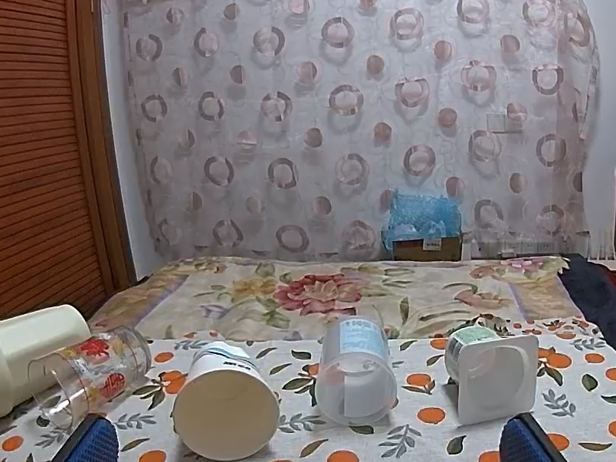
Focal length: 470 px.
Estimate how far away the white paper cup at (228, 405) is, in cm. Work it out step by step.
True size: about 7.0 cm
Edge pixels: (184, 384), (277, 428)
Size in the image = sqrt((277 - 184)^2 + (428 - 384)^2) = 103 px
Distance from the camera = focal length * true size / size in the image = 470 * 7.0 / 103 = 31.9 cm
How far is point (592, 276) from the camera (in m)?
1.236
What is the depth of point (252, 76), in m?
2.100
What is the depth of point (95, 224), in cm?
141.1
